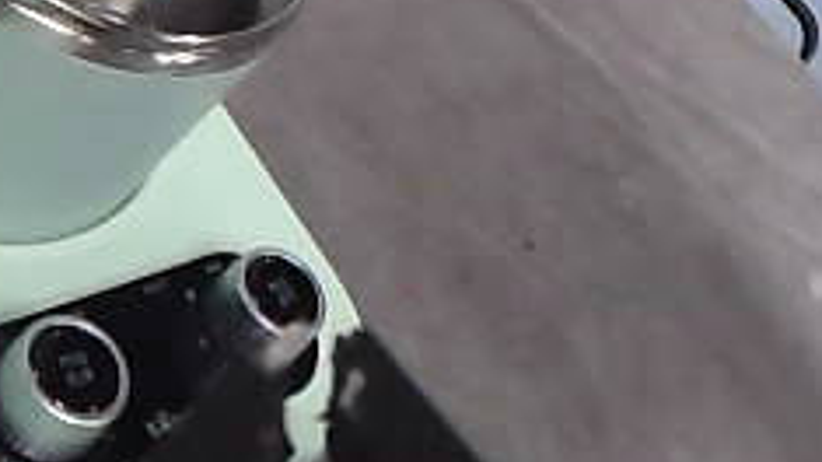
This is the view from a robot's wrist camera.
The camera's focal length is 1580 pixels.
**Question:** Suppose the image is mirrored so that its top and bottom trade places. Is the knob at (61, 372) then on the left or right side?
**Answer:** Left.

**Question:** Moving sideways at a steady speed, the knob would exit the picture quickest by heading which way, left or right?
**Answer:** Left.

